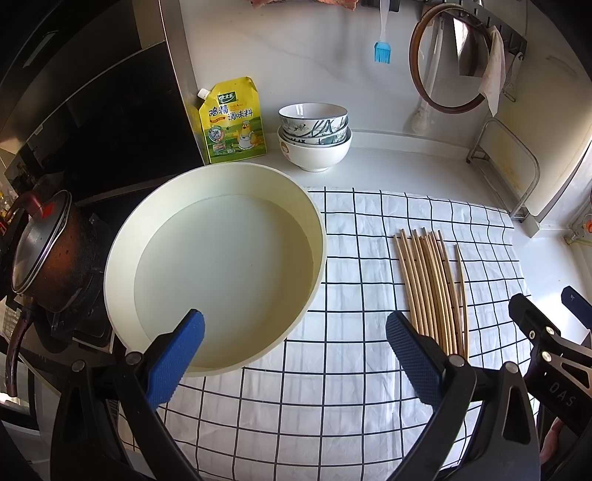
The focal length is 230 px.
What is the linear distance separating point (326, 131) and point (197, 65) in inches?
11.45

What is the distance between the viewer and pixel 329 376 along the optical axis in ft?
0.745

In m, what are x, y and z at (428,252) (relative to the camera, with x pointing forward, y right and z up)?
(0.303, 0.201, -0.006)

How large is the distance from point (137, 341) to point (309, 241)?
0.251m

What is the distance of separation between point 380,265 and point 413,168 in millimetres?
274

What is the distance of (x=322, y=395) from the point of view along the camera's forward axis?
215 mm

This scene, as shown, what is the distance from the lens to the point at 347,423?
19.4 centimetres

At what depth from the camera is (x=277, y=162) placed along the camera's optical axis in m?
0.439

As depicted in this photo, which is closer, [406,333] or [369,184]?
[406,333]

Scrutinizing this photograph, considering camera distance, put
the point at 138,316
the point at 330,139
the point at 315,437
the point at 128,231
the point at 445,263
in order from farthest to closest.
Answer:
the point at 330,139 → the point at 445,263 → the point at 128,231 → the point at 138,316 → the point at 315,437

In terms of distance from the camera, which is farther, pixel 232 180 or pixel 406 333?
pixel 232 180

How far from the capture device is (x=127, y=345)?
16.9 centimetres

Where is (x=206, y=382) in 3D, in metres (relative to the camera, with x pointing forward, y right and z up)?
(0.221, -0.107, -0.160)

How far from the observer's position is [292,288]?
26.3 cm

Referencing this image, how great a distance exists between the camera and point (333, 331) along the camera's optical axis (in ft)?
0.842

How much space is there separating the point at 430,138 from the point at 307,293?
48.4cm

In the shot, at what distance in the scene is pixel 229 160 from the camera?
1.460 feet

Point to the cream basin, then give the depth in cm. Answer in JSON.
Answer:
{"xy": [121, 236], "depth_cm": 25.3}
